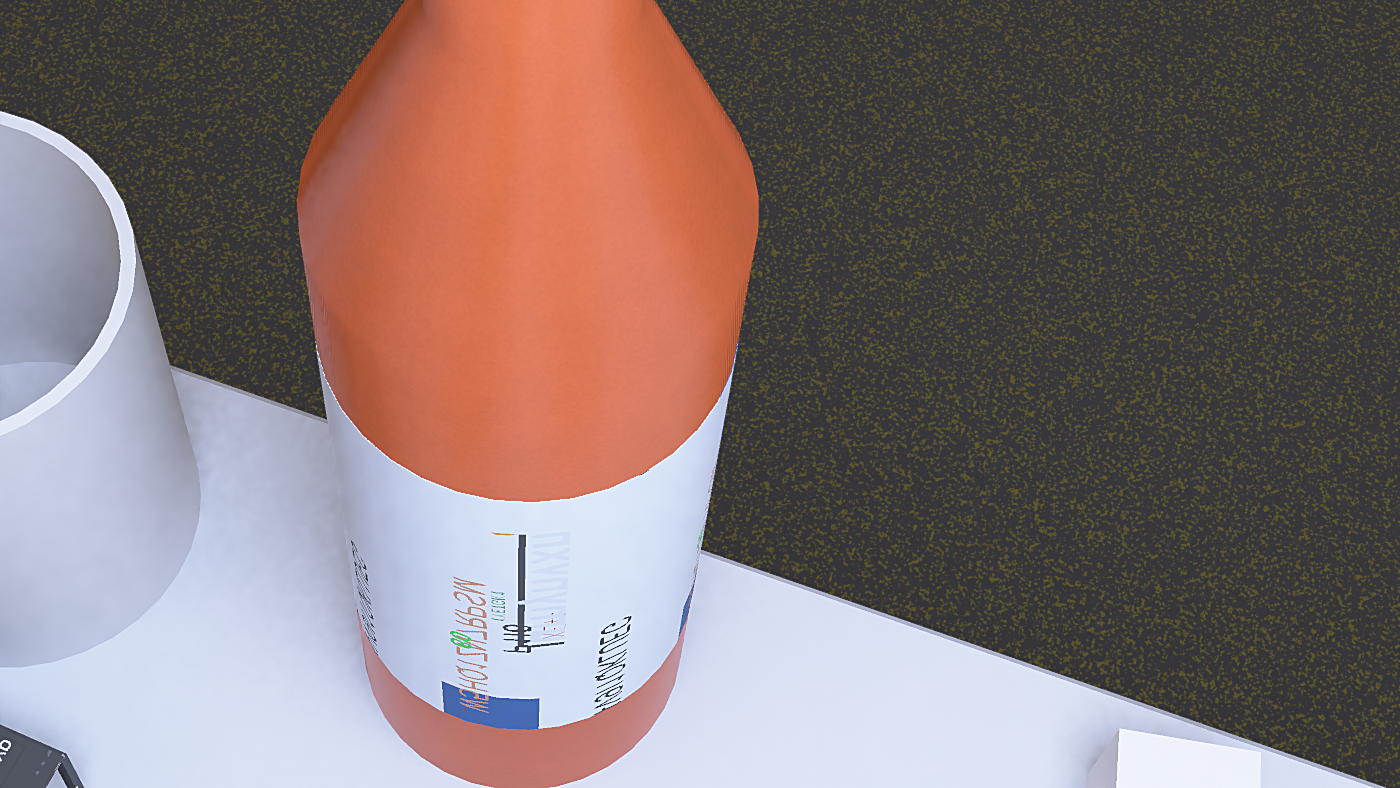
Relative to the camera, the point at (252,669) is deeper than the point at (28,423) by nine centimetres.
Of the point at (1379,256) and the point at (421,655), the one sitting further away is the point at (1379,256).
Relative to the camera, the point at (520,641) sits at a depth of forty-two centimetres.
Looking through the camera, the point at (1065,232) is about one hundred fifty-two centimetres away.
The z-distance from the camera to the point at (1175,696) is one hundred thirty-five centimetres.
